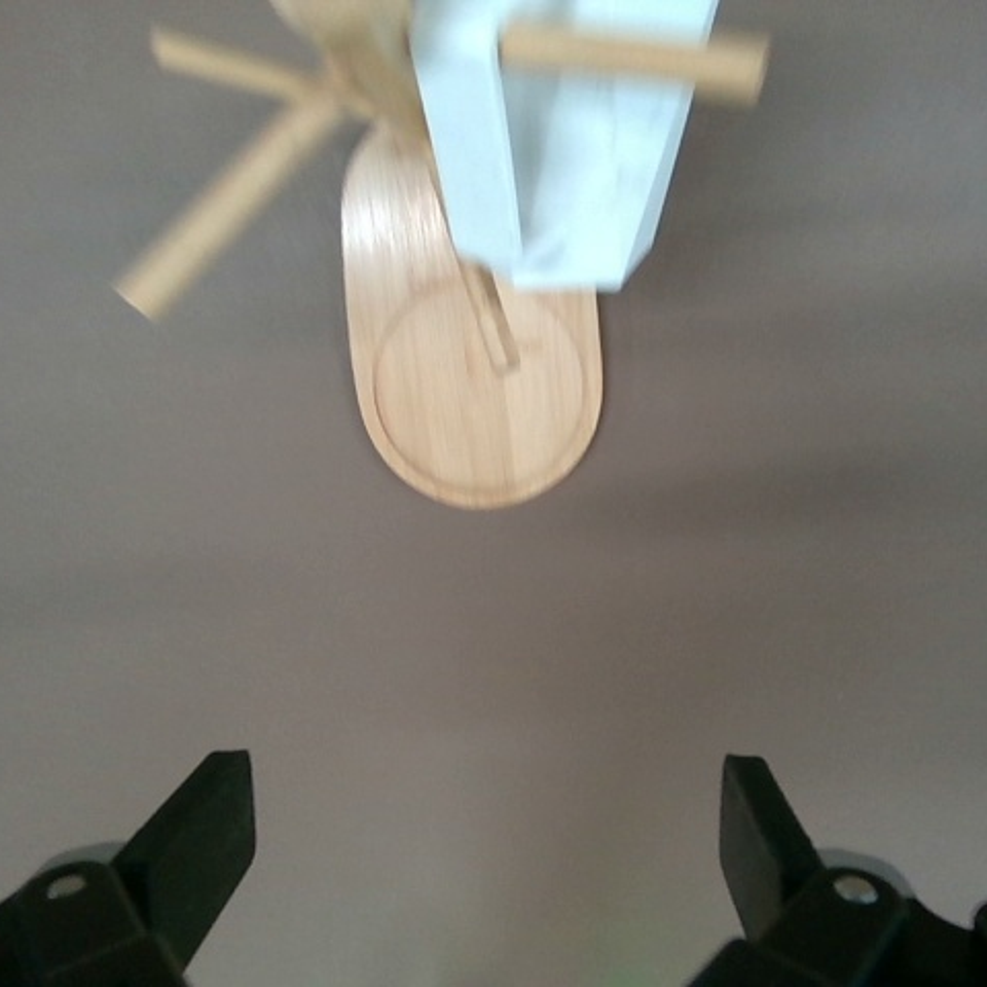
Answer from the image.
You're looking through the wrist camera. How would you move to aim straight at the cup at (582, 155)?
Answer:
Move 2.2 cm to the right and 14.6 cm up to align with the cup at (582, 155).
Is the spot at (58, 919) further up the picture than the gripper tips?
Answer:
No.
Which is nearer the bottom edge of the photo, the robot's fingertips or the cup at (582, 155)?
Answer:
The robot's fingertips are closer to the bottom edge than the cup at (582, 155).
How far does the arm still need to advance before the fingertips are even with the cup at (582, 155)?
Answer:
4.7 cm in the pointing direction.
